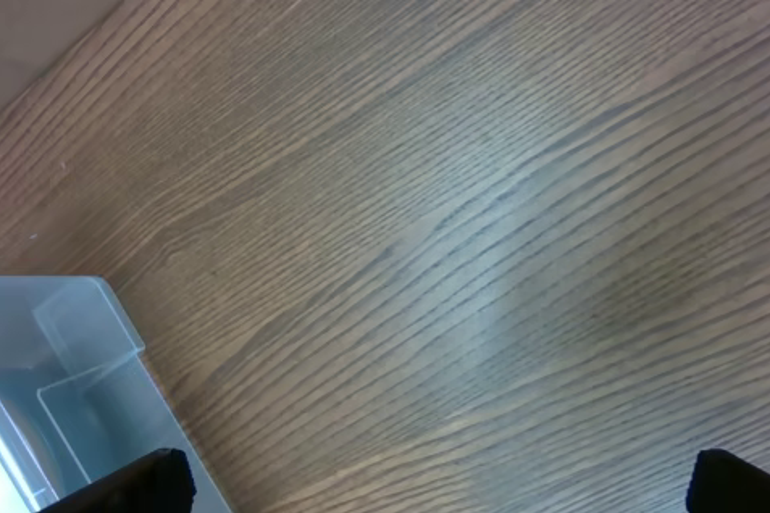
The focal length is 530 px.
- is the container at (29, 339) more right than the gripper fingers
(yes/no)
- No.
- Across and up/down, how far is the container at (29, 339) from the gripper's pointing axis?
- Left 0.261 metres, down 0.097 metres.
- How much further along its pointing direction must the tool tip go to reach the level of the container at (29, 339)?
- 0.216 metres.
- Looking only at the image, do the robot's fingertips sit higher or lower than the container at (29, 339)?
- Lower.
